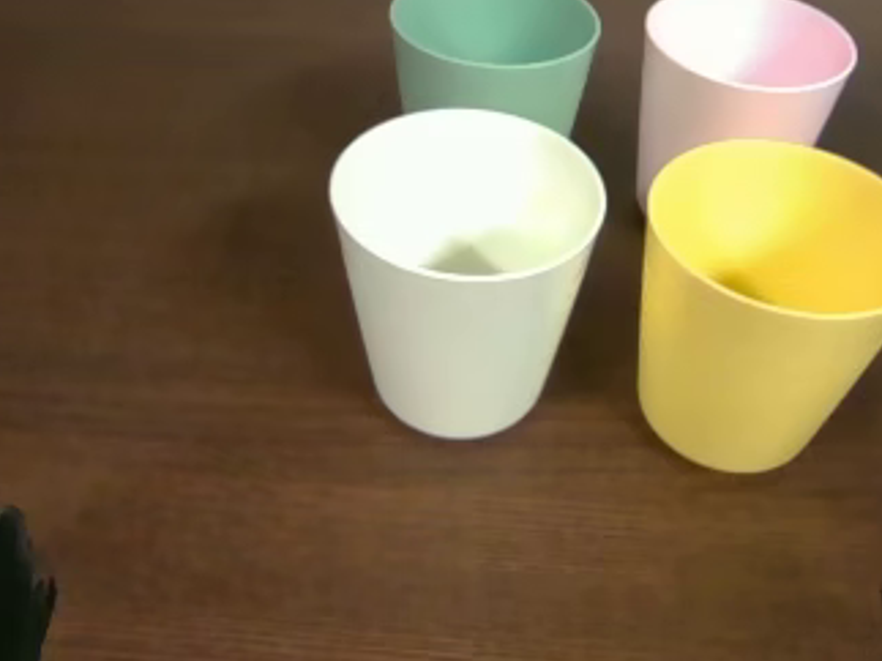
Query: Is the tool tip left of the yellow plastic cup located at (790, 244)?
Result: Yes.
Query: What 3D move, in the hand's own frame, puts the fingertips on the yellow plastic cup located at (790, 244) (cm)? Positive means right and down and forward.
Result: (10.2, 5.6, 18.6)
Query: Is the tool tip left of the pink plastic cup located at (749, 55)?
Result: Yes.
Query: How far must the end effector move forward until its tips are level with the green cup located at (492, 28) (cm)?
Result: 29.7
